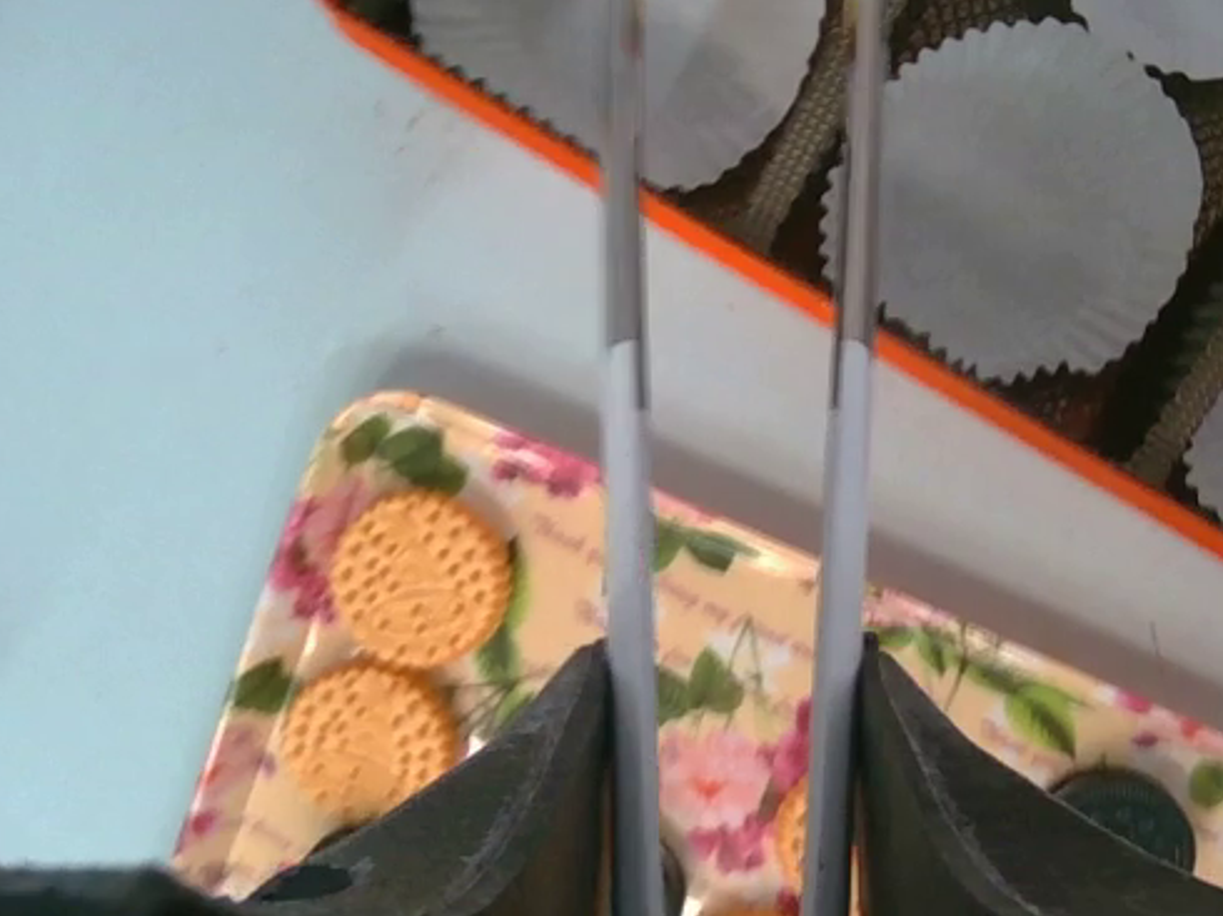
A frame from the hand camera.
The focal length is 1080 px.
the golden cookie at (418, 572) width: 0.046m
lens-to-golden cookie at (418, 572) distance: 0.287m
